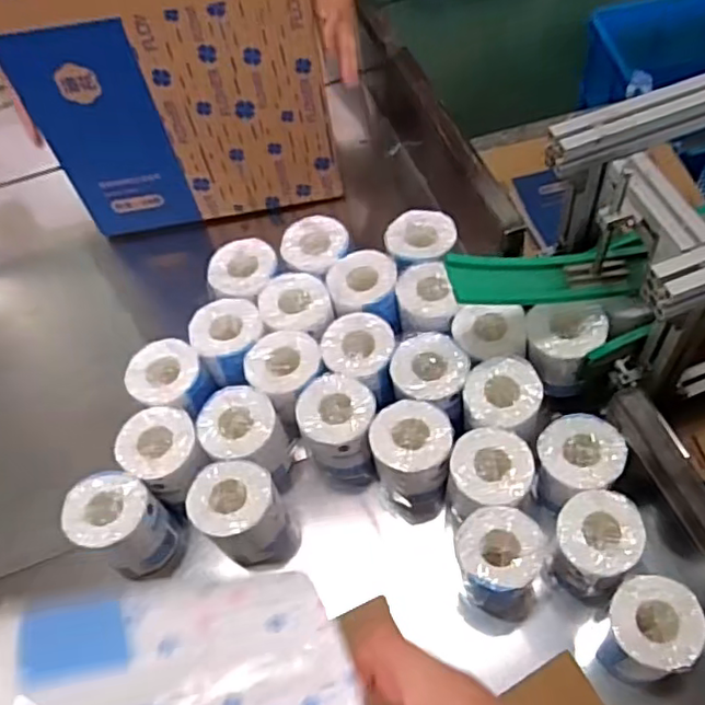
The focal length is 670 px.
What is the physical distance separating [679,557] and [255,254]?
0.686 metres

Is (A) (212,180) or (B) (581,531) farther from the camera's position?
(A) (212,180)

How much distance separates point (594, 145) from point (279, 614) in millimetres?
685

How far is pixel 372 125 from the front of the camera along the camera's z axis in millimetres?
1411

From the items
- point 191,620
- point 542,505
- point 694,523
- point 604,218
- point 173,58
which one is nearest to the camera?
point 191,620

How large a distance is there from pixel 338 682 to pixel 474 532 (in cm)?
52.1

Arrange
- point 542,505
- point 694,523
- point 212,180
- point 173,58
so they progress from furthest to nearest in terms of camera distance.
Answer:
point 212,180, point 173,58, point 542,505, point 694,523

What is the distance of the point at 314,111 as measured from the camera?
103.6cm

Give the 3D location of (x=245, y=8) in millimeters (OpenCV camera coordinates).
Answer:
(-125, -413, 924)

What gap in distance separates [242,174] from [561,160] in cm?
52.9

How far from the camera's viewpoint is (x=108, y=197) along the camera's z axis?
112.1cm

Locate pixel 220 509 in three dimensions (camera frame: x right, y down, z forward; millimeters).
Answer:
(-147, 181, 752)

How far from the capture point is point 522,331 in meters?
0.835

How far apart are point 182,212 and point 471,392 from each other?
0.609m

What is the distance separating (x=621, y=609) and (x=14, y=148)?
3.906 ft

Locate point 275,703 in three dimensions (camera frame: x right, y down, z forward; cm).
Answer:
(-2.4, 10.9, 19.5)

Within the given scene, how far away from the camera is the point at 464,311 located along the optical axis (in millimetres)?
869

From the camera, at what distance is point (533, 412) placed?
30.43 inches

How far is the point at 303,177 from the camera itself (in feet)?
3.703

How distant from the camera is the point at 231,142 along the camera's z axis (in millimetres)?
1061

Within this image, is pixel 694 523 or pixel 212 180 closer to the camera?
pixel 694 523

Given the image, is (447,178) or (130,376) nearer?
(130,376)

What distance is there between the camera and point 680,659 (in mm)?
589
